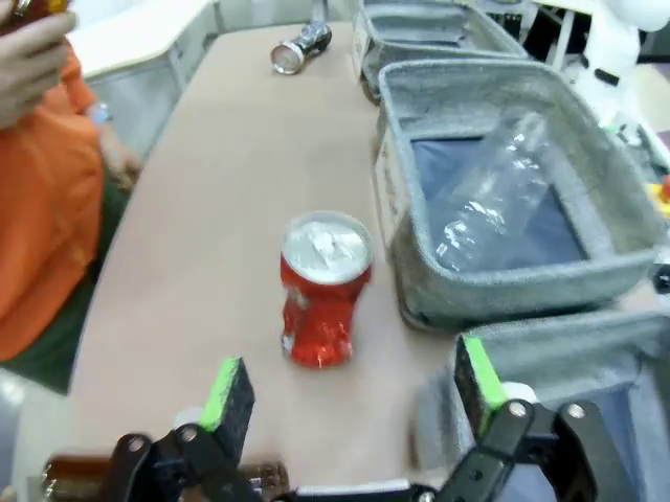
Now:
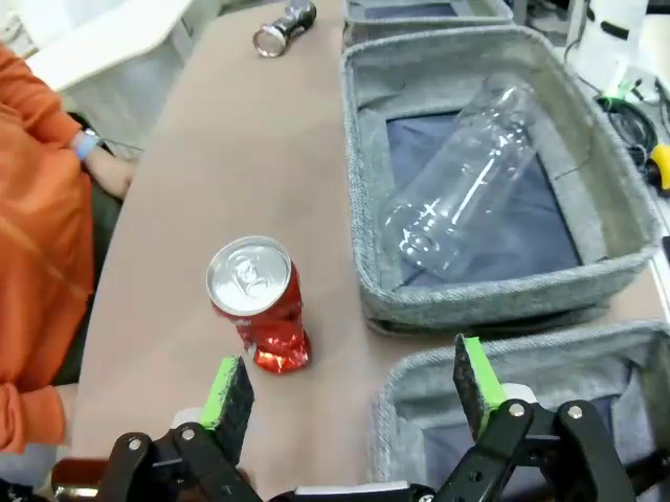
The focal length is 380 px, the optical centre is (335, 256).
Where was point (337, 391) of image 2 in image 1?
[378, 388]
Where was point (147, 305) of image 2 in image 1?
[159, 298]
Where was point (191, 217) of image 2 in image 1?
[210, 212]
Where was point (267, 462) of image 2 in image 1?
[303, 465]
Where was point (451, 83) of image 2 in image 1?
[471, 110]
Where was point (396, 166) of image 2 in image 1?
[422, 180]
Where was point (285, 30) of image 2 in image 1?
[304, 49]
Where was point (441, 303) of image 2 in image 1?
[503, 287]
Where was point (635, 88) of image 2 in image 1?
[620, 132]
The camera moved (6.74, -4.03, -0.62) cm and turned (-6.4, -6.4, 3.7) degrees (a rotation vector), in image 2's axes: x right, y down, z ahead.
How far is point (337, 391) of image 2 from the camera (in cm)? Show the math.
In image 1: (378, 388)
Lens distortion: small
With the camera's turn undone = (378, 388) rotated by (6.4, 6.4, -3.7) degrees = (427, 340)
Disparity in x = 427 - 337 = 90 px
Pixels from centre = 427 - 335 = 92 px
Depth = (focal length * move right - pixels from centre * move ahead) / disparity = (380 * 6.74 - 92 * (-0.62)) / 90 = (2561.2 - (-57.04)) / 90 = 2618.24 / 90 = 29.1 cm
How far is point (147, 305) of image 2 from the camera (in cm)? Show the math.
In image 1: (159, 298)
Lens distortion: too large to triangulate
Depth ~ 35.8 cm
